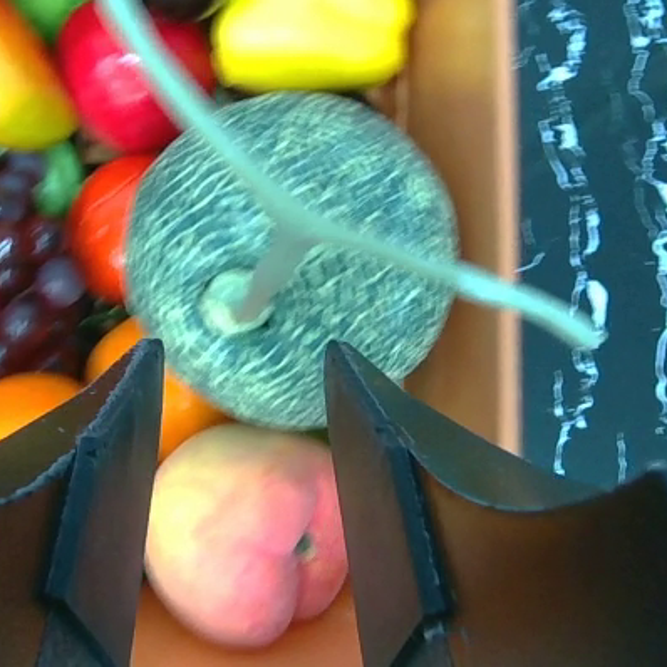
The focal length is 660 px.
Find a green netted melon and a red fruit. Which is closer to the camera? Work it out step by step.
Green netted melon: pixel (352, 168), depth ≈ 20.3 cm
Red fruit: pixel (103, 205), depth ≈ 29.6 cm
Comparison: 20.3 < 29.6
Answer: green netted melon
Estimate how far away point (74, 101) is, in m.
0.297
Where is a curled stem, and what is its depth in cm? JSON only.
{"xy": [193, 113], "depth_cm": 14.4}
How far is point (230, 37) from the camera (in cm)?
29.2
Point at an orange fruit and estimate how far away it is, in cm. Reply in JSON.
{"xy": [10, 403], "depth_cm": 23.8}
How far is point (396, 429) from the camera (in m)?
0.093
